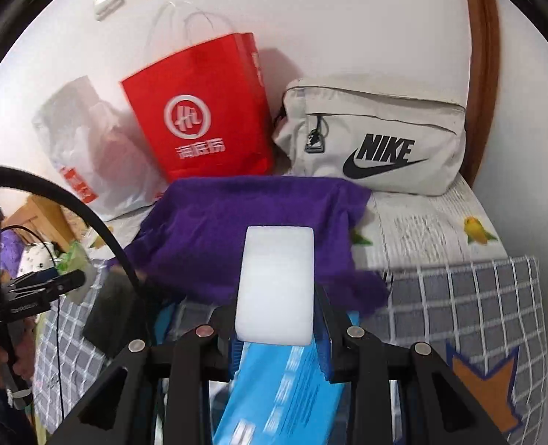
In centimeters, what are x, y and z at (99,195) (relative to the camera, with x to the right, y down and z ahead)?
(-36.1, -6.0, 36.7)

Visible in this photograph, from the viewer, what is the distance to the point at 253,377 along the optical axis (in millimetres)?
153

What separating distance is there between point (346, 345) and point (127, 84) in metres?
0.46

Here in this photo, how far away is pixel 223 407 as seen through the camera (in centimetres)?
14.3

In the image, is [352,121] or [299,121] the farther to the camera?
[299,121]

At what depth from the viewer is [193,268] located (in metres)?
0.31

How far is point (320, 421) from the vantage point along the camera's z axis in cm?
11.7

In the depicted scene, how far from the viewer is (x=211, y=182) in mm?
403

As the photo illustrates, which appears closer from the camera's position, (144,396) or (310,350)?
(144,396)

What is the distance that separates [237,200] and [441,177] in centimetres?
36.0

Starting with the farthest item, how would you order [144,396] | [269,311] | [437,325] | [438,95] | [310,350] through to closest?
[438,95] > [437,325] > [310,350] > [269,311] > [144,396]

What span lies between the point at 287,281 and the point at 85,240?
589mm

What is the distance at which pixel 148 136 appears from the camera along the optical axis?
1.215 ft

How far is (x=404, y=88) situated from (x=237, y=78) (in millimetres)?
268

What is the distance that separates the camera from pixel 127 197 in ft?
1.33

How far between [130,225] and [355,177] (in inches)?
17.86

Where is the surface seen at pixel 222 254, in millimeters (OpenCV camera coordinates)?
(-74, 46, 317)

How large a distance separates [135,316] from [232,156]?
30.0cm

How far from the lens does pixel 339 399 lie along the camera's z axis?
0.424 feet

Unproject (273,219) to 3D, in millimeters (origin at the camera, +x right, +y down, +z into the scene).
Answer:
(-1, -4, 347)

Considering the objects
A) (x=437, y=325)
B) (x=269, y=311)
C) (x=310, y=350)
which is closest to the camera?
(x=269, y=311)

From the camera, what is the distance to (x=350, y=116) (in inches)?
11.91

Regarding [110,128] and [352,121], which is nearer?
[352,121]
